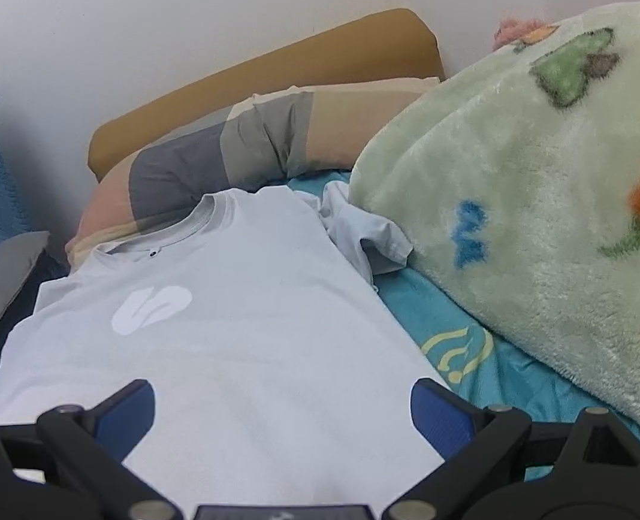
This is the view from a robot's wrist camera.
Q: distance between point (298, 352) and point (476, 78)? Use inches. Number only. 11.5
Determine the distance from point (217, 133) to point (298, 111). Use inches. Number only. 5.4
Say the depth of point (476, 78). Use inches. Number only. 14.7
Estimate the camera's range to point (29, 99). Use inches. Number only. 38.7
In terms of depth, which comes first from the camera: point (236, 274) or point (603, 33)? point (603, 33)
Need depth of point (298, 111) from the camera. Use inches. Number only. 26.1
